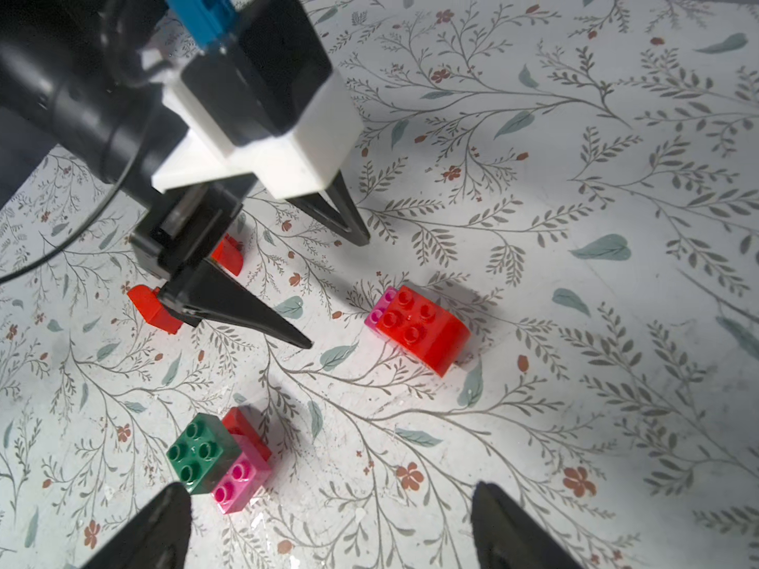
1. Should a centred tool travel away from or towards the right side of the frame to grab the dark green brick at (203, 452)?
(A) away from (B) towards
(A) away from
2. Suppose the pink brick at (387, 299) stays put and the dark green brick at (203, 452) gets nudged away from it. Seen from the camera, does the dark green brick at (203, 452) slide right or left?
(A) left (B) right
(A) left
